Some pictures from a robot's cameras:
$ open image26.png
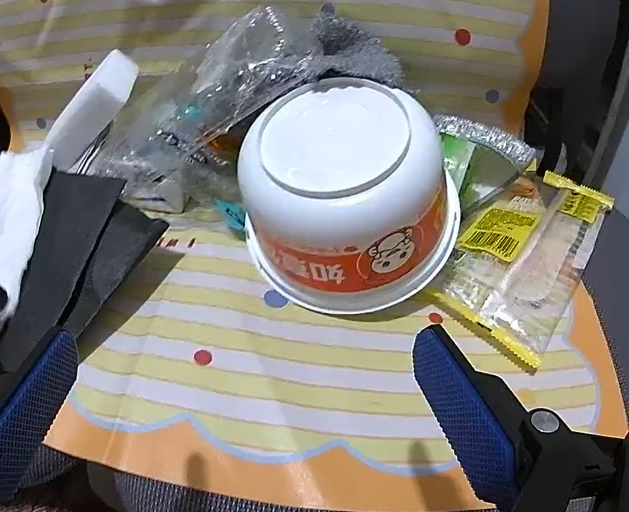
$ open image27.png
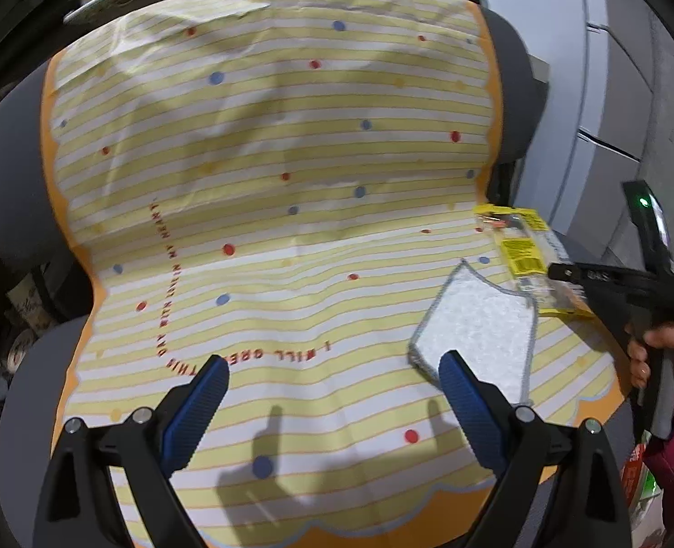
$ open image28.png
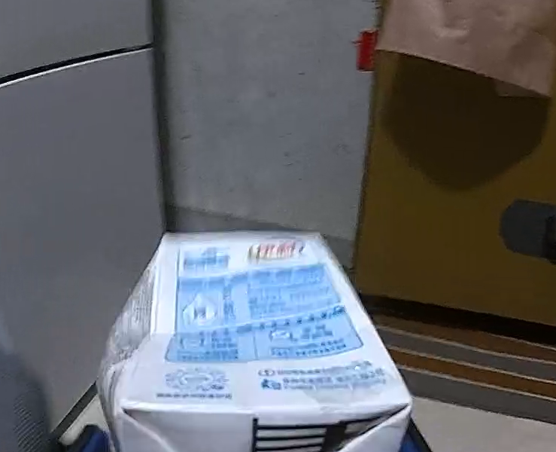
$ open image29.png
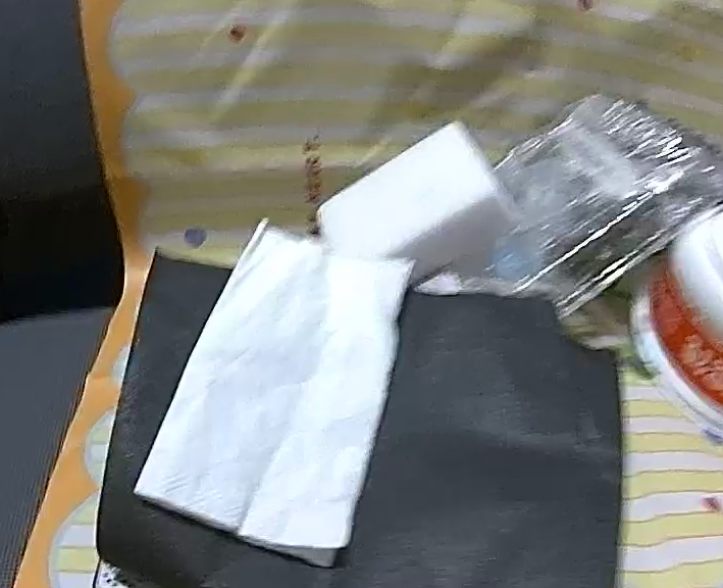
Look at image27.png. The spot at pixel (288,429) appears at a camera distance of 6.0 inches.
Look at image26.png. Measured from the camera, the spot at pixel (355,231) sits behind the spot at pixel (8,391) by 5.1 inches.
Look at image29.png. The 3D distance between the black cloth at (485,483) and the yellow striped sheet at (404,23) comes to 11.4 inches.
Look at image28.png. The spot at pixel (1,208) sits 21.7 inches from the camera.
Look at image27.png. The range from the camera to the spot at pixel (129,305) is 10.4 inches.
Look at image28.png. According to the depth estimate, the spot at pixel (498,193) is 32.5 inches from the camera.
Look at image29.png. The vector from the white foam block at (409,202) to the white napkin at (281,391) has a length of 5.3 inches.
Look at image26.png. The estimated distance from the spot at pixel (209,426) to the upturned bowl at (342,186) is 5.2 inches.
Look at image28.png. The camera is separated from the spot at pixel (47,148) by 24.6 inches.
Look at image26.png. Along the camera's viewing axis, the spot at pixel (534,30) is 12.2 inches out.
